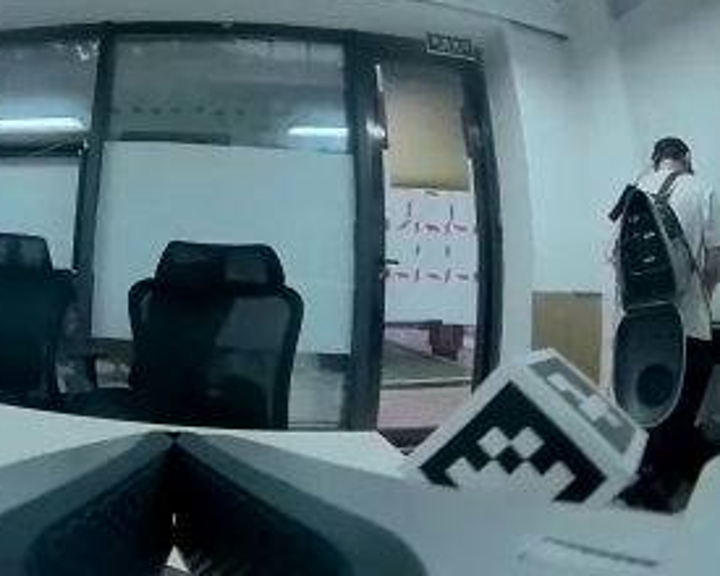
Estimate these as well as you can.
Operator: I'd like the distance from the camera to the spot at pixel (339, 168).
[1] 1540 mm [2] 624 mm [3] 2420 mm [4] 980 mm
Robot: [3] 2420 mm
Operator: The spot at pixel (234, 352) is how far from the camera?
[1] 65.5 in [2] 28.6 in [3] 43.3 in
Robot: [3] 43.3 in
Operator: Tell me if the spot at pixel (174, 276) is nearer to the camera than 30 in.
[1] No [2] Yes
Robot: [1] No
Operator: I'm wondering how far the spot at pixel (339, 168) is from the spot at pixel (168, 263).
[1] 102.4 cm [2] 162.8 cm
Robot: [2] 162.8 cm
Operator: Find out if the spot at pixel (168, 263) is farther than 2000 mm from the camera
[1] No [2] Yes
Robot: [1] No
